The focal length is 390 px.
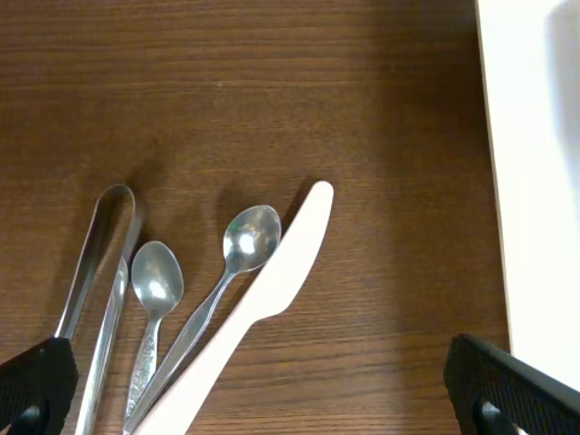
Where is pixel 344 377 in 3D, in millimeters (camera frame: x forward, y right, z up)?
(208, 28, -84)

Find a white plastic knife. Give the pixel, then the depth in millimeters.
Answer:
(280,278), 208 millimeters

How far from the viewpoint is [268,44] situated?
0.221 metres

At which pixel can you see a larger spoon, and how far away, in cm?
(251, 236), 19.6 cm

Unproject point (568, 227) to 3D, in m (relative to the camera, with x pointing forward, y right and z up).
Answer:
(0.219, 0.148, -0.006)

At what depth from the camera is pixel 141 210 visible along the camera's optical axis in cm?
21.0

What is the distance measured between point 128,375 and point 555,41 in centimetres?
29.6

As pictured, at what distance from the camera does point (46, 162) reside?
210mm

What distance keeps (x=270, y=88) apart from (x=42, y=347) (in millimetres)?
175

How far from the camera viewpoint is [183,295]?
0.207 m

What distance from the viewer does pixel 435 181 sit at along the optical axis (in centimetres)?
21.9

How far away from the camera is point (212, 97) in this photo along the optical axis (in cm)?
21.7

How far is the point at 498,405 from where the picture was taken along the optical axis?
7.9cm

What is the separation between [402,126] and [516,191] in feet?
0.229

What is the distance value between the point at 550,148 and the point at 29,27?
301mm

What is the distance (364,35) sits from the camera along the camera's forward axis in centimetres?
22.4

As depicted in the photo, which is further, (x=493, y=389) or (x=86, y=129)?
(x=86, y=129)

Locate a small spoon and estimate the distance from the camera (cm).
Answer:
(156,280), 19.1 cm

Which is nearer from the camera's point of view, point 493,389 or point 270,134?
point 493,389

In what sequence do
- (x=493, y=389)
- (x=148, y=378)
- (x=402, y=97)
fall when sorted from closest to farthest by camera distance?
(x=493, y=389) → (x=148, y=378) → (x=402, y=97)
